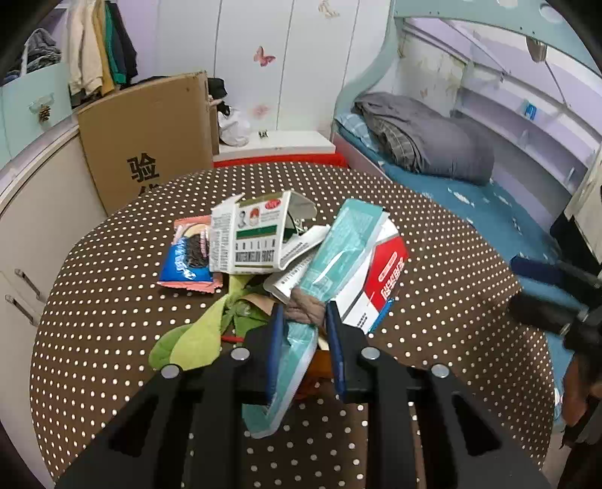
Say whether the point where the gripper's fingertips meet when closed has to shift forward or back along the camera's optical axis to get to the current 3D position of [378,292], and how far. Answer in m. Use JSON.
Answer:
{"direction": "forward", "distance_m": 0.030}

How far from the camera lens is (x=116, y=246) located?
0.18 meters

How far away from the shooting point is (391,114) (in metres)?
1.05

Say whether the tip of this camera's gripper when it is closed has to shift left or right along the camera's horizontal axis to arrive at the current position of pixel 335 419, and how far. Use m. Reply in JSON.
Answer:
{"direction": "right", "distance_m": 0.020}

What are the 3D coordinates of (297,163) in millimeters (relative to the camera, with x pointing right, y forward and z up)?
(-8, 327, 129)

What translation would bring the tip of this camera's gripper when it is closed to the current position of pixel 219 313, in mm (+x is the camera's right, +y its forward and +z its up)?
(-53, 8, -6)

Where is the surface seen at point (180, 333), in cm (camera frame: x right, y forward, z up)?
(-8.5, 13.7, -5.7)

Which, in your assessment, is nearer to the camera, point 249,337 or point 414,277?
point 249,337

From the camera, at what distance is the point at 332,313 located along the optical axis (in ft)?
0.36

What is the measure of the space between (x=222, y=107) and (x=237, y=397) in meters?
1.30

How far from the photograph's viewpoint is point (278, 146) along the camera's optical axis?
3.796 feet

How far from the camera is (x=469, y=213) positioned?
875mm

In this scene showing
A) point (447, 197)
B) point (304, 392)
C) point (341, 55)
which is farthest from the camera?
point (341, 55)

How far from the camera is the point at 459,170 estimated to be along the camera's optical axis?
1051 millimetres

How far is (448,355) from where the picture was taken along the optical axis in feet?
0.48

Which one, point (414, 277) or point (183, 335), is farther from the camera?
point (414, 277)

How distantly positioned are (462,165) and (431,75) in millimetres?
912

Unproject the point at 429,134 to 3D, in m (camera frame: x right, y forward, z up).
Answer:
(0.650, 0.946, 0.598)

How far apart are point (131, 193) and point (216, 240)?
75.6 centimetres

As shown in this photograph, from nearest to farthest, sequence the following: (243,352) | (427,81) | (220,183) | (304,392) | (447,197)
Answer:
(243,352) < (304,392) < (220,183) < (447,197) < (427,81)

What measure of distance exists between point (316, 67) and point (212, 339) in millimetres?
1532

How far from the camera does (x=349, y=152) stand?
51.57 inches

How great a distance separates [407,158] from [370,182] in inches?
33.30

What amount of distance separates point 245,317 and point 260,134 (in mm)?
1353

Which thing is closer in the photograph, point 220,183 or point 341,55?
point 220,183

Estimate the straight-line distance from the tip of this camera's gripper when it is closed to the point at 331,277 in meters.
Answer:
0.03

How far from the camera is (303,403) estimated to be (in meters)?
0.12
